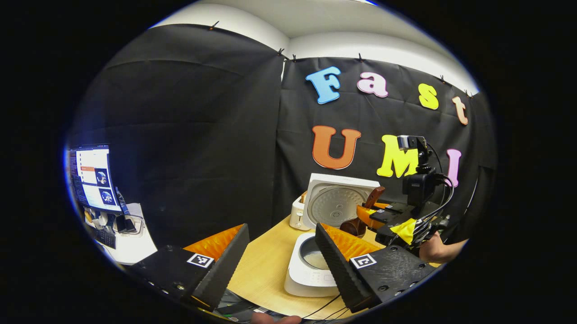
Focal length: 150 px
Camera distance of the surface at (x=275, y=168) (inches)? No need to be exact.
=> around 40 inches
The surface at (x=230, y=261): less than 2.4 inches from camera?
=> no
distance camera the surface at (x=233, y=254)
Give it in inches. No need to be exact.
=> around 4 inches
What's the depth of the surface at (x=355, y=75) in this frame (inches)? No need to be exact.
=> around 30 inches
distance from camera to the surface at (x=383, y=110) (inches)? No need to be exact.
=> around 29 inches
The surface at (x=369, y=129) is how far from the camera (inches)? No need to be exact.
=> around 31 inches
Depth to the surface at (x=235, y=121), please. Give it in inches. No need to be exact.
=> around 29 inches
